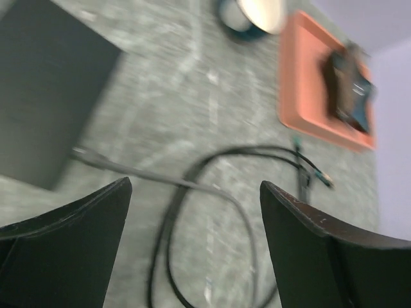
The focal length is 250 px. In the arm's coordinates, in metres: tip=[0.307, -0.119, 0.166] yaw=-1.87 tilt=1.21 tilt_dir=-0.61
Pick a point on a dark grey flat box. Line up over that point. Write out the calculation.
Dark grey flat box: at (45, 96)
Going straight down, the gripper lands at: (110, 195)
Gap right in the picture ≈ -0.073 m
Gap up in the picture ≈ 0.081 m
Picture right, in the arm's axes = (cos(yaw), sin(yaw)) = (cos(-1.87), sin(-1.87)) = (-0.295, -0.956)
Picture up, in the arm's axes = (-sin(yaw), cos(yaw)) = (0.956, -0.295)
Move = gap right × picture right + gap up × picture up = -0.073 × (-0.295, -0.956) + 0.081 × (0.956, -0.295) = (0.099, 0.046) m
Target = tip + move = (0.307, -0.119) + (0.099, 0.046) = (0.406, -0.073) m
Length of the move = √(0.099² + 0.046²) = 0.109 m
Lined up to begin with (within 0.02 m)? 0.109 ≥ 0.02, so no
